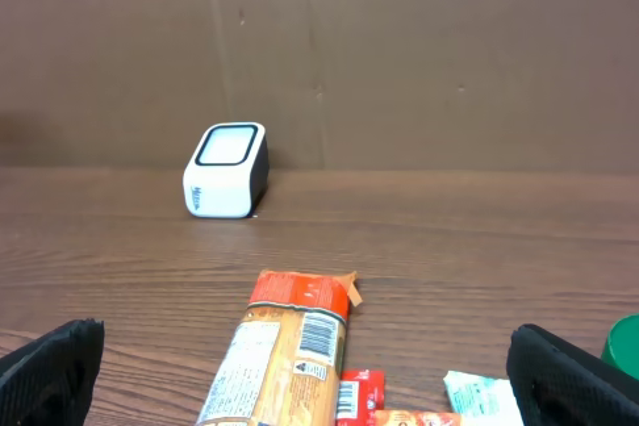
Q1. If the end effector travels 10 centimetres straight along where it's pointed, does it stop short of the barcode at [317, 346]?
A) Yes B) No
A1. A) Yes

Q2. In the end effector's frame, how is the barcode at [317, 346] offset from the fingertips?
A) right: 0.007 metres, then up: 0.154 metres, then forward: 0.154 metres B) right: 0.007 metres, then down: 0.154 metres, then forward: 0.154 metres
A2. B) right: 0.007 metres, then down: 0.154 metres, then forward: 0.154 metres

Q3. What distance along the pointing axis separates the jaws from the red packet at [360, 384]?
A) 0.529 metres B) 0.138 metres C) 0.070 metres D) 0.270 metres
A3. B) 0.138 metres

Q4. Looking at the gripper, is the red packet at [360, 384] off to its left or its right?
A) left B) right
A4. B) right

